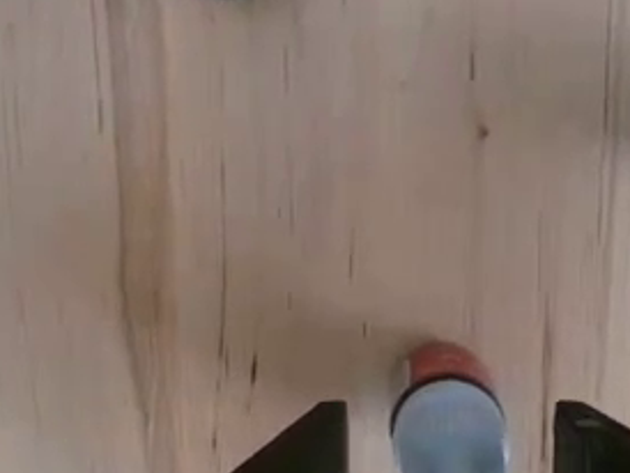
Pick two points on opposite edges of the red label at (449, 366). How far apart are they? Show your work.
Actual size ≈ 1.5 cm
Endpoints: (407, 364), (485, 368)
Size in pixels = √((485 − 407)² + (368 − 364)²) = 78 px
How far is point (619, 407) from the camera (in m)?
0.144
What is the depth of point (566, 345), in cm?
14.2
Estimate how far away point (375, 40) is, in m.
0.133
